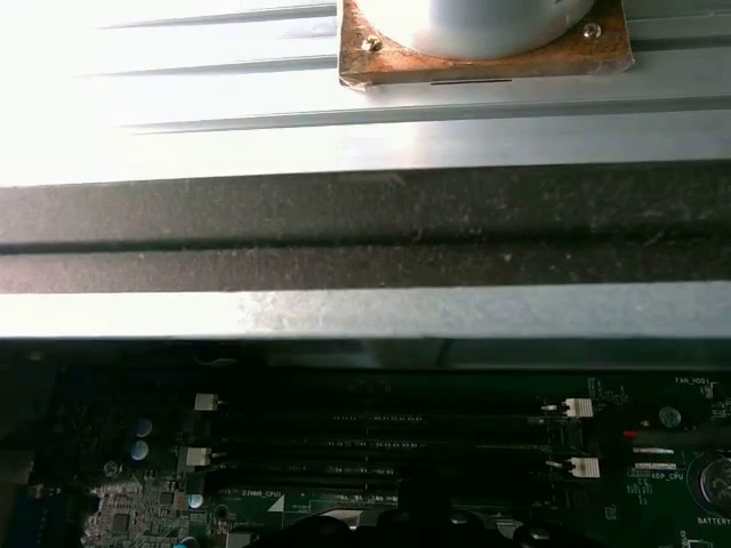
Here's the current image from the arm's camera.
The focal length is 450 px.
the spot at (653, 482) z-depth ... 17.0 centimeters
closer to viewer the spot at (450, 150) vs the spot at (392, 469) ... the spot at (392, 469)
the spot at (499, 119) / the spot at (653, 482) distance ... 18.5 centimeters
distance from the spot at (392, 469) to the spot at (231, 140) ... 19.5 centimeters
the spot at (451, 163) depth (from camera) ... 24.0 centimeters
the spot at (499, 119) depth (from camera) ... 24.5 centimeters
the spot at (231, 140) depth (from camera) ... 25.8 centimeters
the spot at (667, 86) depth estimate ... 24.0 centimeters
